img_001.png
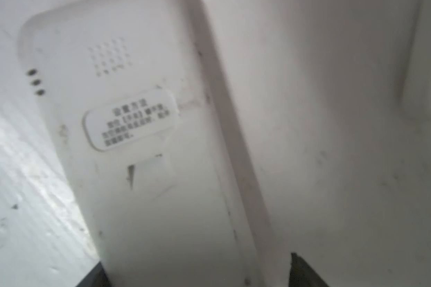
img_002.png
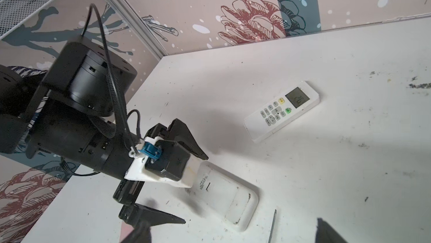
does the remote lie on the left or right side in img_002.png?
right

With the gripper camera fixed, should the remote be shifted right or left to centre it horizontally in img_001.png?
right

